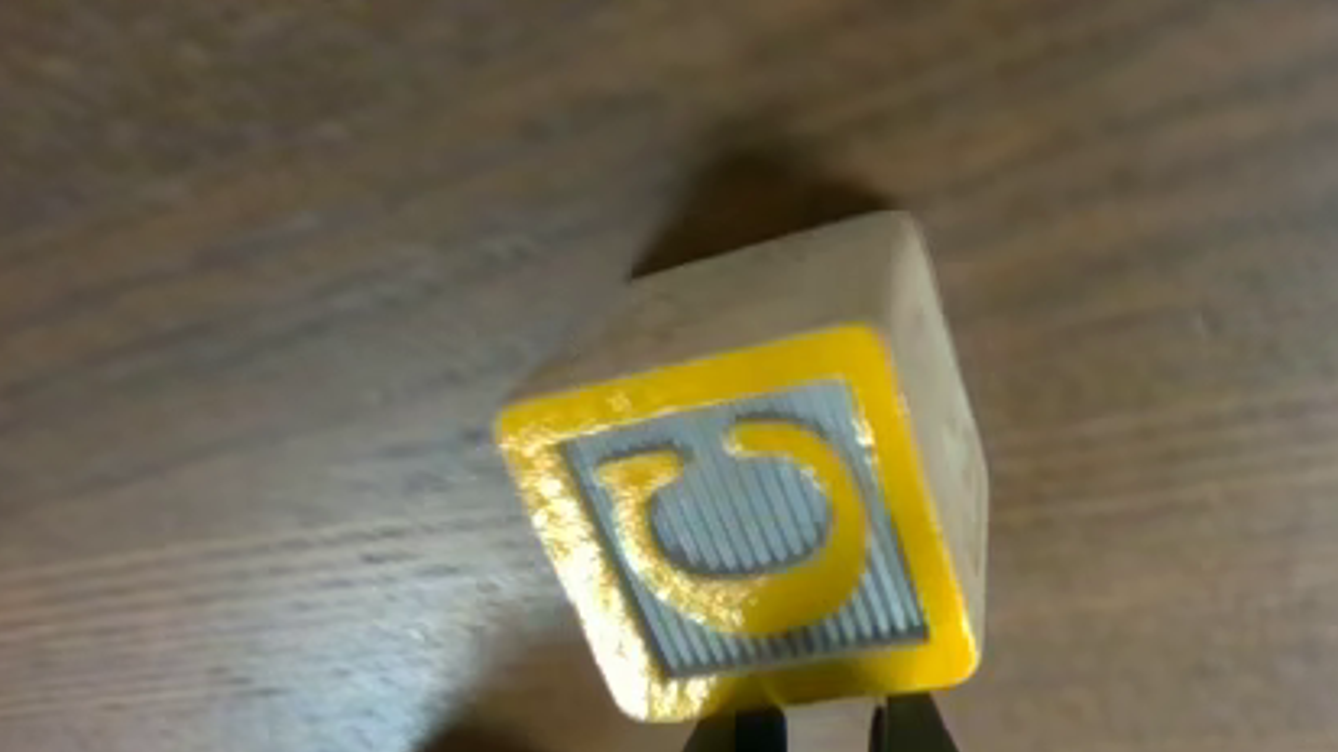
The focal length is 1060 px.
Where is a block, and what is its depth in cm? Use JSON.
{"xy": [740, 442], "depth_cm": 7.6}
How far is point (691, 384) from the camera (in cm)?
7.5
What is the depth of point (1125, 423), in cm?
10.0
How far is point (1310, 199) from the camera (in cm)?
8.9
